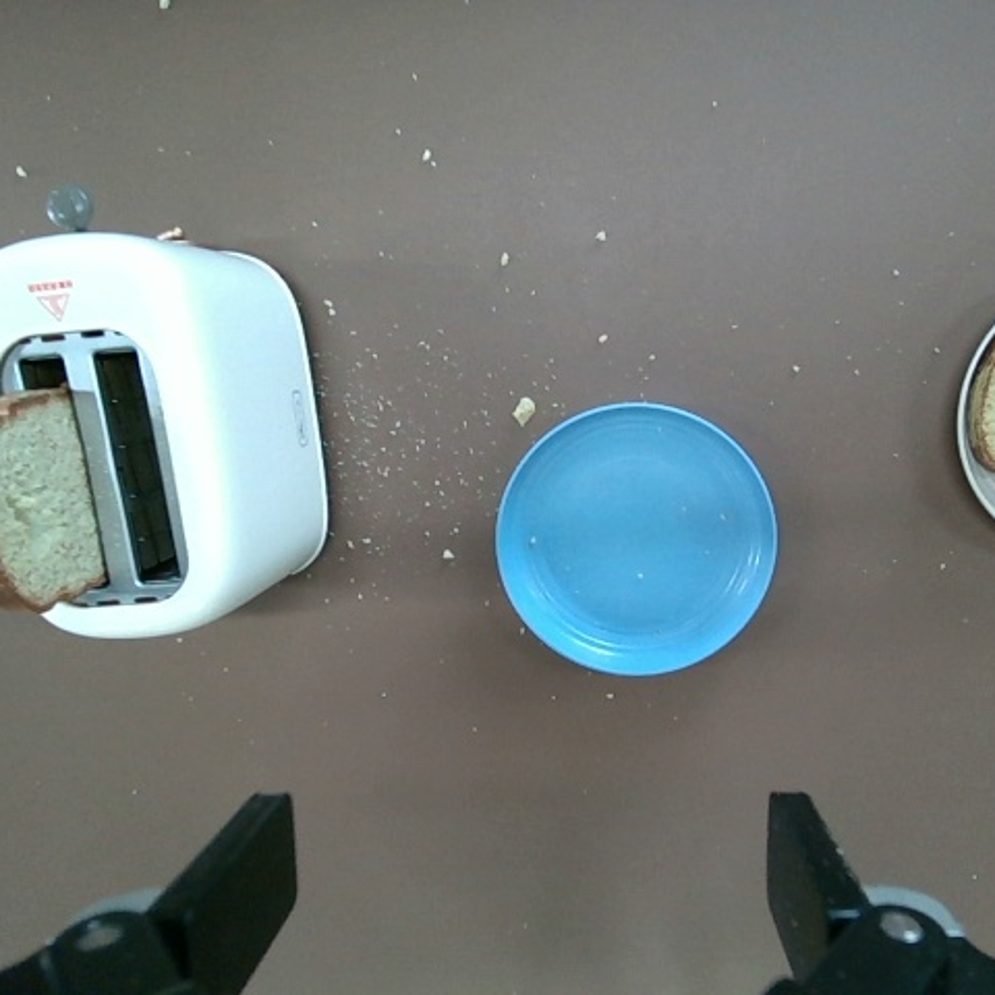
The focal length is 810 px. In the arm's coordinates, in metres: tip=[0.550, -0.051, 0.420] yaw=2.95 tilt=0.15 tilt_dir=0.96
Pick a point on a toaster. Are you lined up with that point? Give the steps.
Toaster: at (175, 340)
Spot straight below the gripper: (605, 463)
Offset right in the image ≈ -0.220 m
Offset up in the image ≈ 0.094 m
Image right, in the arm's axes = (cos(yaw), sin(yaw)) = (cos(2.95), sin(2.95)) = (-0.982, 0.190)
Image up, in the arm's axes = (-sin(yaw), cos(yaw)) = (-0.190, -0.982)
Move = offset right × image right + offset up × image up = -0.220 × (-0.982, 0.190) + 0.094 × (-0.190, -0.982) = (0.198, -0.134) m
New position = tip + move = (0.550, -0.051) + (0.198, -0.134) = (0.748, -0.185) m
Length of the move = √(0.198² + (-0.134)²) = 0.239 m
Lined up (within 0.02 m)? 0.239 ≥ 0.02, so no
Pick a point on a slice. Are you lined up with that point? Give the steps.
Slice: at (13, 481)
Spot straight below the gripper: (605, 463)
Offset right in the image ≈ -0.283 m
Offset up in the image ≈ 0.029 m, after correcting for the viewing angle (in raw pixels, the point is below the landing spot)
Image right, in the arm's axes = (cos(yaw), sin(yaw)) = (cos(2.95), sin(2.95)) = (-0.982, 0.190)
Image up, in the arm's axes = (-sin(yaw), cos(yaw)) = (-0.190, -0.982)
Move = offset right × image right + offset up × image up = -0.283 × (-0.982, 0.190) + 0.029 × (-0.190, -0.982) = (0.272, -0.082) m
New position = tip + move = (0.550, -0.051) + (0.272, -0.082) = (0.822, -0.133) m
Length of the move = √(0.272² + (-0.082)²) = 0.284 m
Lined up (within 0.02 m)? 0.284 ≥ 0.02, so no
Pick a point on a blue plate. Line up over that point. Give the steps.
Blue plate: at (635, 529)
Spot straight below the gripper: (605, 463)
Offset right in the image ≈ 0.021 m
Offset up in the image ≈ -0.049 m
Image right, in the arm's axes = (cos(yaw), sin(yaw)) = (cos(2.95), sin(2.95)) = (-0.982, 0.190)
Image up, in the arm's axes = (-sin(yaw), cos(yaw)) = (-0.190, -0.982)
Move = offset right × image right + offset up × image up = 0.021 × (-0.982, 0.190) + (-0.049) × (-0.190, -0.982) = (-0.011, 0.052) m
New position = tip + move = (0.550, -0.051) + (-0.011, 0.052) = (0.539, 0.001) m
Length of the move = √((-0.011)² + 0.052²) = 0.053 m
Lined up before moving (within 0.02 m)? 0.053 ≥ 0.02, so no
